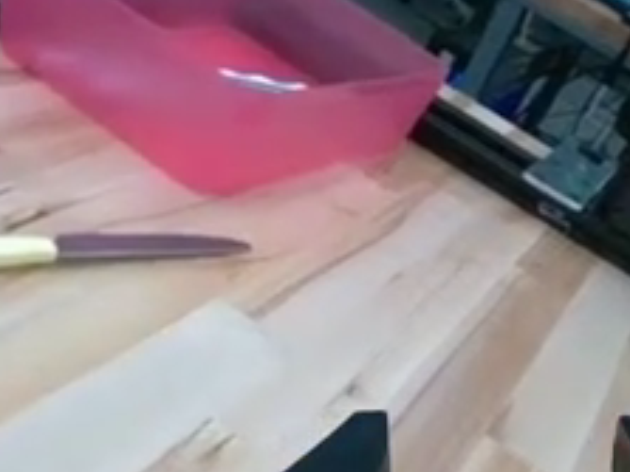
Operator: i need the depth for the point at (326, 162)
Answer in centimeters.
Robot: 57.4 centimetres.
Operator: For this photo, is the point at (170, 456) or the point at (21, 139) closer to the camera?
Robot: The point at (170, 456) is in front.
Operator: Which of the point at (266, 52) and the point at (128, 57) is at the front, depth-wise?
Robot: Looks like the point at (128, 57).
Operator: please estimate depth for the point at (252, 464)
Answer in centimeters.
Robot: Somewhere near 33.3 centimetres.
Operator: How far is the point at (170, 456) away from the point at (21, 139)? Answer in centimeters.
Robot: The distance is about 20.8 centimetres.
